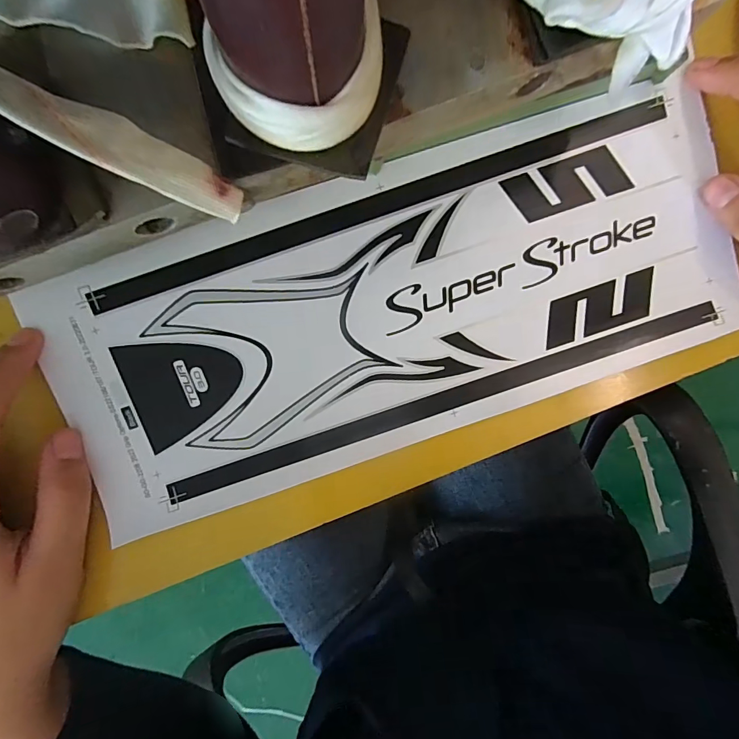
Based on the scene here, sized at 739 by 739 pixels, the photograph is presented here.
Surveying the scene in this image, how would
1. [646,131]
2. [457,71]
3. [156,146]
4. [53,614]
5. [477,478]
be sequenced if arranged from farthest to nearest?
1. [477,478]
2. [646,131]
3. [53,614]
4. [457,71]
5. [156,146]

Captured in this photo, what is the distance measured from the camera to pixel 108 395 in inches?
7.57

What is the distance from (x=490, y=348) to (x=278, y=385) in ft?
0.331

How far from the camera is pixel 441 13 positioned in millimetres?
152

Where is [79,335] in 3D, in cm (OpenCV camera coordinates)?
(-12.5, -1.3, 19.2)

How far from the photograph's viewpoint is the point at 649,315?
198 mm

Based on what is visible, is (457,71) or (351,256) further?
(351,256)

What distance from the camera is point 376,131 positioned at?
5.87 inches

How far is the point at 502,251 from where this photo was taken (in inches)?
7.73

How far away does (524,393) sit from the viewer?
0.196 metres

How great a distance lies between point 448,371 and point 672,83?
0.165 metres

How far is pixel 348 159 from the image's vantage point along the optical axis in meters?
0.149

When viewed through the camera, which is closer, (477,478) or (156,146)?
(156,146)

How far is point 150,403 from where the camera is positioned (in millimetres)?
194

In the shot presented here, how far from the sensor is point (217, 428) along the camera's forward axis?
0.635ft

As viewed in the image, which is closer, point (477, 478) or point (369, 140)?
point (369, 140)

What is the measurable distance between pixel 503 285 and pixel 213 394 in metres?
0.143

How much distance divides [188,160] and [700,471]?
473mm

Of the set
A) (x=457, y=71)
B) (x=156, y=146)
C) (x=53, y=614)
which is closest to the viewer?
(x=156, y=146)

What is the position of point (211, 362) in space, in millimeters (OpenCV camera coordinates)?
(-71, -2, 195)

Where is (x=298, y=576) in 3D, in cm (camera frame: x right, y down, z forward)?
(-7.4, 22.1, 42.7)

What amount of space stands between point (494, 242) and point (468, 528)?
1.059 feet
